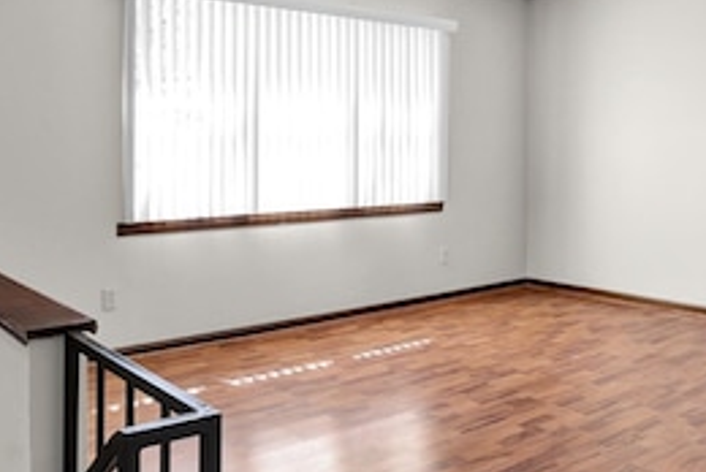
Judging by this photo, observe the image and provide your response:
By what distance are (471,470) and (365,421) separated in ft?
2.33

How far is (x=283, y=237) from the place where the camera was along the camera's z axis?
5697 mm

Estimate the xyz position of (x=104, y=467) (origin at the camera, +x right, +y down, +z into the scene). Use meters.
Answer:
(-0.44, 0.40, 1.38)

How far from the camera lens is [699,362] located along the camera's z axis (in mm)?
5169

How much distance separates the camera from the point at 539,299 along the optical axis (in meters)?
7.04

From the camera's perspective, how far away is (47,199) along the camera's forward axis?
4.45 metres

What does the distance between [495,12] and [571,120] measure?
48.4 inches

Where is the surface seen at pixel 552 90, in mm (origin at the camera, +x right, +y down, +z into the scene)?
(1870, -1398, 7337)

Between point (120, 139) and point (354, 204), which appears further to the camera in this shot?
point (354, 204)

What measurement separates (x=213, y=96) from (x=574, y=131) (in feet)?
12.0

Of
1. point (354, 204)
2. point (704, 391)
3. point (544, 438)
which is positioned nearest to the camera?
point (544, 438)

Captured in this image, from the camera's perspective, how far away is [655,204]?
264 inches

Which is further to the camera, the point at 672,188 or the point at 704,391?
the point at 672,188

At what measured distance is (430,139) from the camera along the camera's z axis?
6685 mm

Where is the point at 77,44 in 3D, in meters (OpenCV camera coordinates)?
(-1.65, -1.15, 4.46)

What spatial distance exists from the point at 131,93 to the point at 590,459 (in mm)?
3254

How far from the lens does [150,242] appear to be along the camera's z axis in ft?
16.3

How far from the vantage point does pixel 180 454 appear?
11.7 ft

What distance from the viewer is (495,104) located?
7.25m

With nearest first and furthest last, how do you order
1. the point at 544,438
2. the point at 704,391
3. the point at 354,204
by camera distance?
1. the point at 544,438
2. the point at 704,391
3. the point at 354,204

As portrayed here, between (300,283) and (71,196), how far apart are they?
74.8 inches

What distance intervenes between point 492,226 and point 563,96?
4.54ft

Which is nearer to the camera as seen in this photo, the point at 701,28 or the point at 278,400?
the point at 278,400
